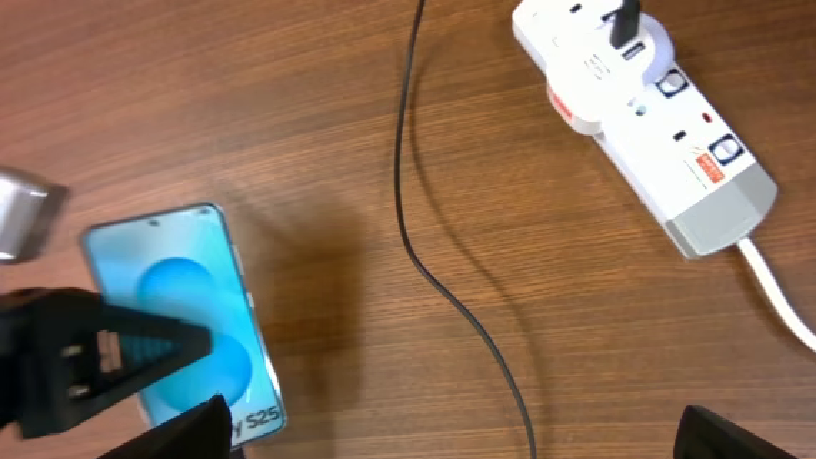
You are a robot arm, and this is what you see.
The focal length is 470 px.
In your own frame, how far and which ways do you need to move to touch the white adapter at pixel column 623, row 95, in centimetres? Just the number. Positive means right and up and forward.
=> (9.7, 4.5, 20.8)
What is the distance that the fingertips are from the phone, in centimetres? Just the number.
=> 22.5
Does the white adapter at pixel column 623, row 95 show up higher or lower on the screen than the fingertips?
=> higher
